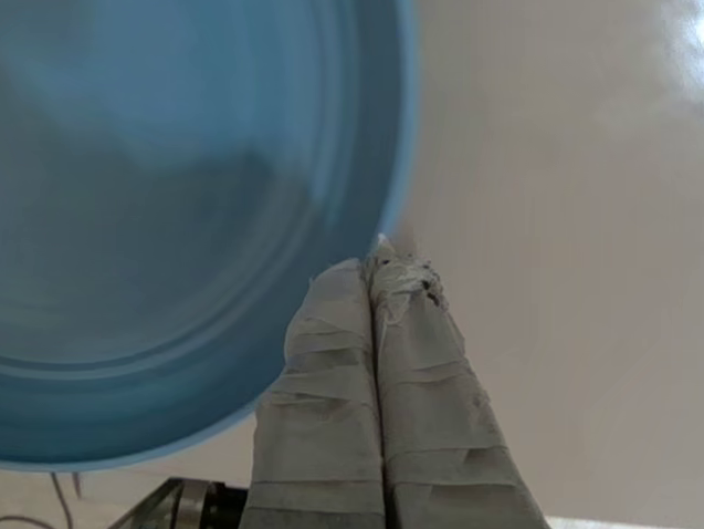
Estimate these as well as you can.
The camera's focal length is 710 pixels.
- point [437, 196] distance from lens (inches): 8.3
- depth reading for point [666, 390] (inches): 9.1
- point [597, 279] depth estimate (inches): 8.6
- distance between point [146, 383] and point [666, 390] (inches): 6.4
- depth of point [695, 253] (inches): 8.5
